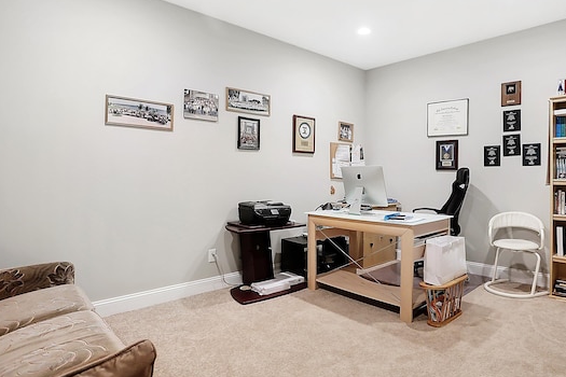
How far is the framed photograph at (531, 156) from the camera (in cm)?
375.2
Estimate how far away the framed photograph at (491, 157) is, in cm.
404.3
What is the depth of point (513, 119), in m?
3.88
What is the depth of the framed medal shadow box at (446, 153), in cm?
440.2
